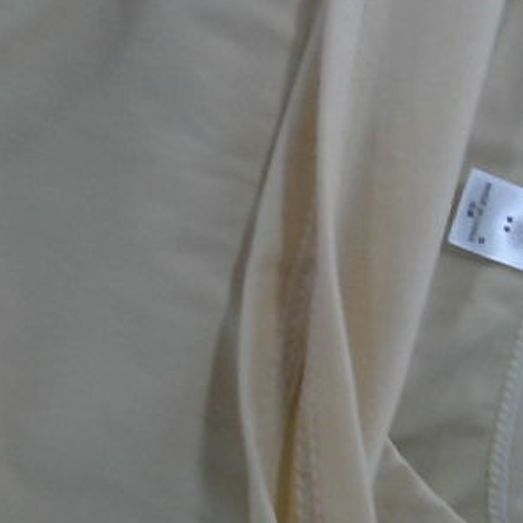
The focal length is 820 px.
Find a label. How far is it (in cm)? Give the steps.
Position in the image: (502, 221)
Edges: (490, 258), (518, 185)
Size in the image = √((518 - 490)² + (258 - 185)²) = 78 px
Real size ≈ 2.1 cm
Depth = focal length × real size / size in the image = 820 × 2.1 / 78 = 22.1 cm
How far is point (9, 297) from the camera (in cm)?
19.8
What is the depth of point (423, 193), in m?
0.203
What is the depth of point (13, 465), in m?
0.195
